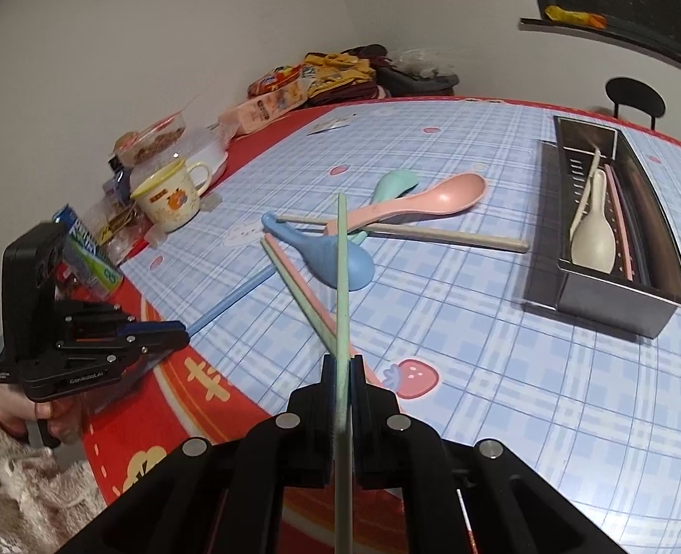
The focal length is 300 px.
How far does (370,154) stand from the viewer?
1.250 feet

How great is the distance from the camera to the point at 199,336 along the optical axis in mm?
227

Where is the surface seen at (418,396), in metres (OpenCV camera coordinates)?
(0.041, 0.062, 0.145)

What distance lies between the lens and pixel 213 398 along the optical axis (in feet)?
0.588

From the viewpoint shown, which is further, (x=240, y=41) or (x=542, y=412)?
(x=240, y=41)

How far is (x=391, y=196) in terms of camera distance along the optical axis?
267 mm

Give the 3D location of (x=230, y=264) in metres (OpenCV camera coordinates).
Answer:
(-0.109, -0.013, 0.288)

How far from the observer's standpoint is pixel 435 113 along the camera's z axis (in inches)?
17.71

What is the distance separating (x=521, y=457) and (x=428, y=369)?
0.071m

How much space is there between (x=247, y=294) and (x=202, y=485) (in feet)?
0.654

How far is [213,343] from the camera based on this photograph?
0.216 m

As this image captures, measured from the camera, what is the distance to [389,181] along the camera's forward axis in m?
0.276

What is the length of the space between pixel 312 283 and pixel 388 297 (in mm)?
64

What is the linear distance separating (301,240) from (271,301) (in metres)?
0.063

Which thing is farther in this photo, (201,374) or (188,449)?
(201,374)

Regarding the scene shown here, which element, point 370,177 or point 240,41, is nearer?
point 370,177

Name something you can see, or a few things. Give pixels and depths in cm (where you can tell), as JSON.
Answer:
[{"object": "white spoon", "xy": [593, 239], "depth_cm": 15.7}, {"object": "green chopstick", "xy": [341, 264]}, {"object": "metal tray", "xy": [588, 303], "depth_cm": 12.9}]

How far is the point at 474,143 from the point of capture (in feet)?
1.085
